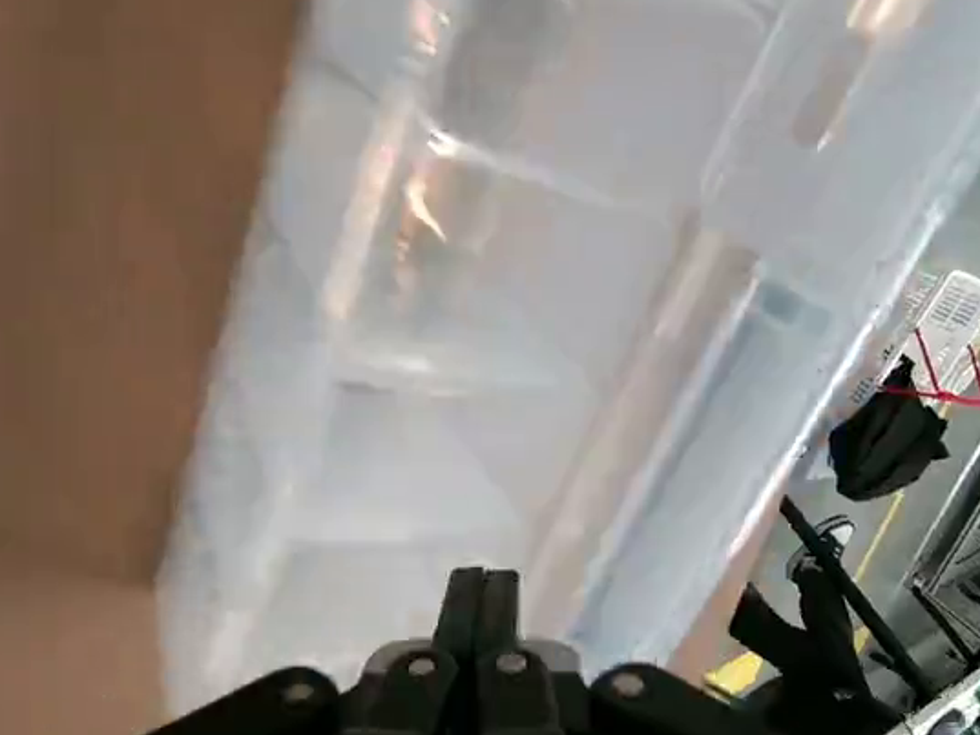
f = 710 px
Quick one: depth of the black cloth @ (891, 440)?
Roughly 180.6 centimeters.
